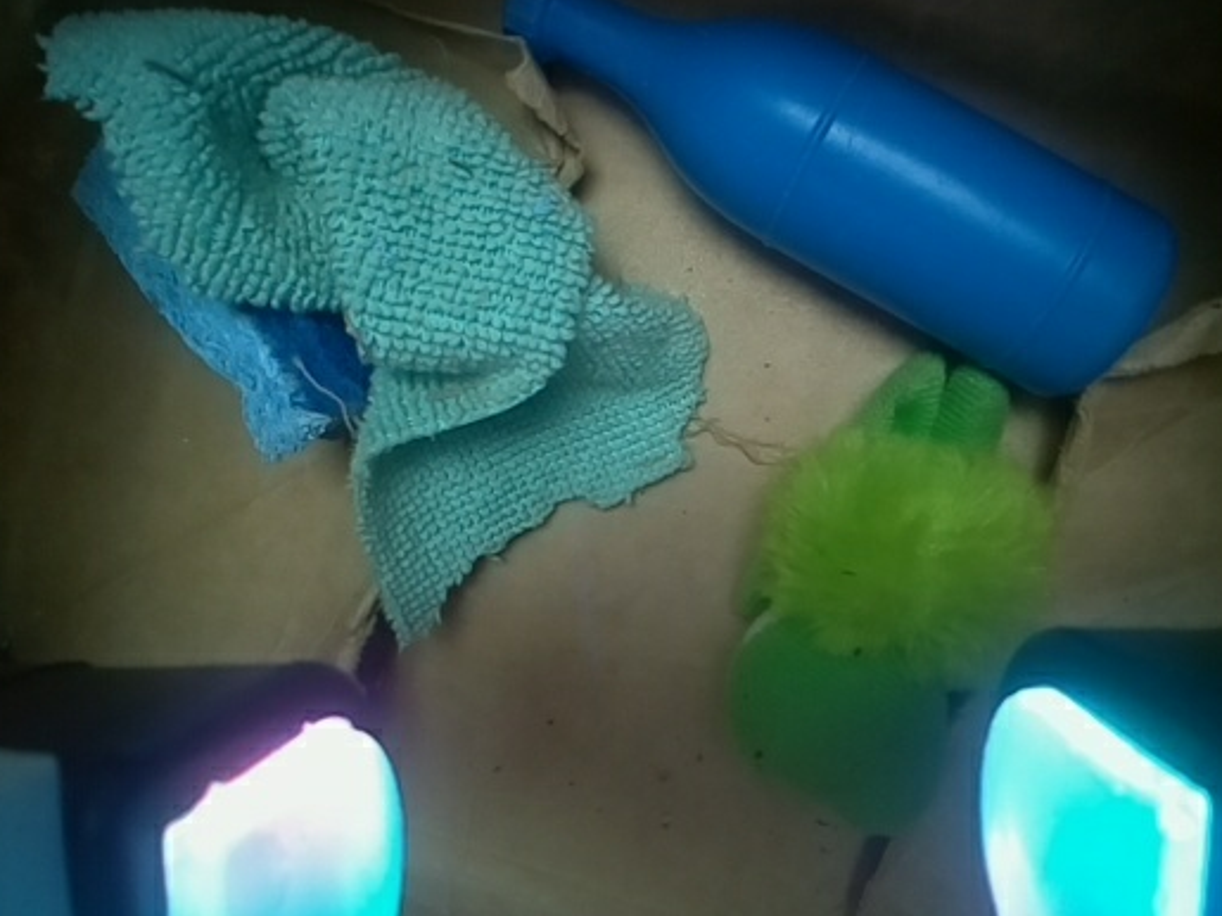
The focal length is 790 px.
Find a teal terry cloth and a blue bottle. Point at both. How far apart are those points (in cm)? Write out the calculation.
Teal terry cloth: pixel (302, 174), depth ~ 10.8 cm
Blue bottle: pixel (936, 212), depth ~ 11.1 cm
Difference in the image plane ~ 9.0 cm
Depth difference = 11.1 - 10.8 = 0.3 cm
Total distance = sqrt(difference in the image plane**2 + depth difference**2) = sqrt(9.0**2 + 0.3**2) = 9.0 cm
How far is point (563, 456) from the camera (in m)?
0.14
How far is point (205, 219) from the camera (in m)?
0.10
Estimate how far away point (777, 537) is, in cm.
12.1
